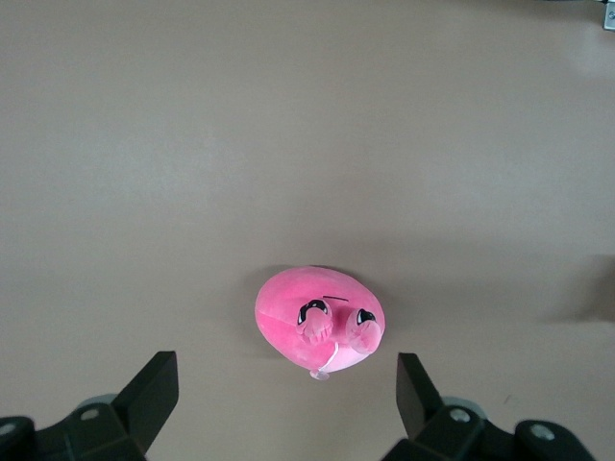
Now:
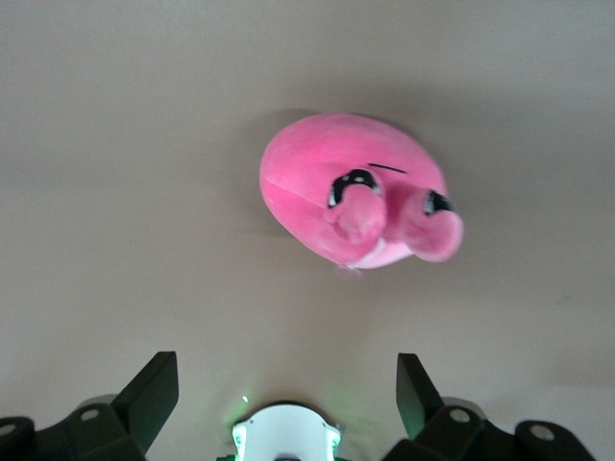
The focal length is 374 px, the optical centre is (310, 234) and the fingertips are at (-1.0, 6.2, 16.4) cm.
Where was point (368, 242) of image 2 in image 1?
[325, 345]
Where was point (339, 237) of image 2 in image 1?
[307, 345]
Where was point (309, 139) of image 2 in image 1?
[286, 284]
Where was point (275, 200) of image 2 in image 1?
[265, 325]
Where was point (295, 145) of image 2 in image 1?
[277, 288]
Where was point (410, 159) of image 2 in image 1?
[351, 292]
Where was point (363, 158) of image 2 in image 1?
[319, 293]
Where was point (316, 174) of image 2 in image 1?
[291, 305]
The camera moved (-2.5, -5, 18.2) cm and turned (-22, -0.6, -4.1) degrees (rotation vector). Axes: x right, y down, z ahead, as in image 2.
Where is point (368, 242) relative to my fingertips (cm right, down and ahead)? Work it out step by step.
Match in image 1: (325, 345)
Lens distortion: small
Without the rotation = (325, 345) rotated by (22, 0.6, 4.1) degrees = (326, 199)
Shift in y = 199 − 242 = -43 px
Pixels from centre = 199 − 234 = -35 px
Depth = (focal length × move down − pixels from centre × move ahead) ÷ shift = (374 × (-5) − (-35) × 18.2) ÷ (-43) = (-1870 − (-637)) ÷ (-43) = -1233 ÷ (-43) = 28.7 cm
Right of the camera = (x − centre x) × depth ÷ focal length = (368 − 310) × 28.7 ÷ 374 = 4.5 cm
Down from the camera = (y − centre y) × depth ÷ focal length = (242 − 234) × 28.7 ÷ 374 = 0.6 cm
Offset = (right, down, depth) − fingertips = (4.5, 0.6, 28.7) − (-1.0, 6.2, 16.4) = (5.5, -5.6, 12.3) cm
Would closing now pinch that exact spot? no
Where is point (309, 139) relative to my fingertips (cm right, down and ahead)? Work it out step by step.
Match in image 1: (286, 284)
Lens distortion: small
Without the rotation = (286, 284) rotated by (22, 0.6, 4.1) degrees = (291, 136)
Shift in x = 291 − 309 = -18 px
Pixels from centre = 291 − 310 = -19 px
Depth = (focal length × move right − pixels from centre × move ahead) ÷ shift = (374 × (-2.5) − (-19) × 18.2) ÷ (-18) = (-935 − (-345.8)) ÷ (-18) = -589.2 ÷ (-18) = 32.7 cm
Right of the camera = (x − centre x) × depth ÷ focal length = (309 − 310) × 32.7 ÷ 374 = -0.1 cm
Down from the camera = (y − centre y) × depth ÷ focal length = (139 − 234) × 32.7 ÷ 374 = -8.3 cm
Offset = (right, down, depth) − fingertips = (-0.1, -8.3, 32.7) − (-1.0, 6.2, 16.4) = (0.9, -14.5, 16.3) cm
Would closing now pinch that exact spot? no
